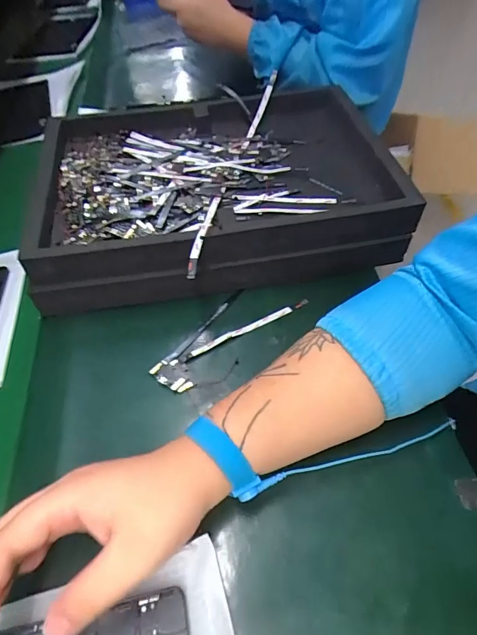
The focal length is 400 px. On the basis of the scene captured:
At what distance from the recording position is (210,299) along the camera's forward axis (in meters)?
0.466

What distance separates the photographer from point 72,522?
24.9cm

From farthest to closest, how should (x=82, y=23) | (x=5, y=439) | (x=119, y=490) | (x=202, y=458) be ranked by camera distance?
(x=82, y=23)
(x=5, y=439)
(x=202, y=458)
(x=119, y=490)

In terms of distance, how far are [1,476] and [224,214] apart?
334mm

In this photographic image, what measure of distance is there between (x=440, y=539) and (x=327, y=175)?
40.4cm

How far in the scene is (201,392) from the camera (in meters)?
0.392

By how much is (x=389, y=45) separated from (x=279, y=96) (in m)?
0.163

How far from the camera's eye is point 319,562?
303 mm

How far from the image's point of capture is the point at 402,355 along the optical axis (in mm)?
320

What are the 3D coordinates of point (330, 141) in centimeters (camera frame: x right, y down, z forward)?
(13.2, -25.4, 57.8)

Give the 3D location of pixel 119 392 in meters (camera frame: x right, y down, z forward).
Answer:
(-0.116, 0.074, 0.393)

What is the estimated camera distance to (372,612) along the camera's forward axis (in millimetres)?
282

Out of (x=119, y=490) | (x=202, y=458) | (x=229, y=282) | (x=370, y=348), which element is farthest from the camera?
(x=229, y=282)

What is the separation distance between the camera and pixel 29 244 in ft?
1.356

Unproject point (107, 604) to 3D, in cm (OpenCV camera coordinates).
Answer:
(-7.4, 16.2, 22.7)

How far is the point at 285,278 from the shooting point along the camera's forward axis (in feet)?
1.535

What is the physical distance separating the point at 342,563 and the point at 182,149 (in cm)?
50.6

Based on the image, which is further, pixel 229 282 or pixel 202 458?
pixel 229 282

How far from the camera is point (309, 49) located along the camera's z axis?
606 mm

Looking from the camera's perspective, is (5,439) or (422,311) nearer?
(422,311)

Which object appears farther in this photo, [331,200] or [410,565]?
[331,200]

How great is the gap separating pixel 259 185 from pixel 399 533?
1.296ft

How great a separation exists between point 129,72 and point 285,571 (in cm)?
110.6
